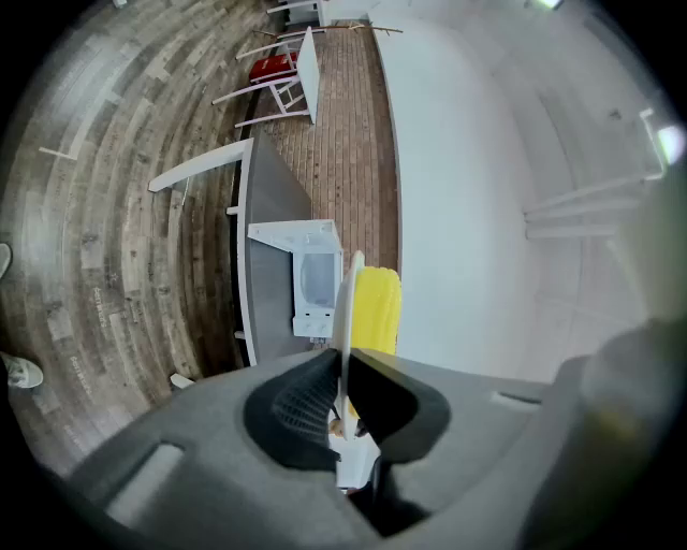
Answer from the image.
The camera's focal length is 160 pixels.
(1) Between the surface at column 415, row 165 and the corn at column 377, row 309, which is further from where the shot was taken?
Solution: the surface at column 415, row 165
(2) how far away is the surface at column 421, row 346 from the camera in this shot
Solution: about 1180 mm
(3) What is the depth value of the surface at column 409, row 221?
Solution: about 1079 mm
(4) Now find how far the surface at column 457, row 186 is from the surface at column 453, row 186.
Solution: about 42 mm
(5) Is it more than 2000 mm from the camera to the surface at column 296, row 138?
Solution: no
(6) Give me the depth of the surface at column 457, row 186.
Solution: about 1032 mm
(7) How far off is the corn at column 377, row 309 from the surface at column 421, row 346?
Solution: about 1327 mm
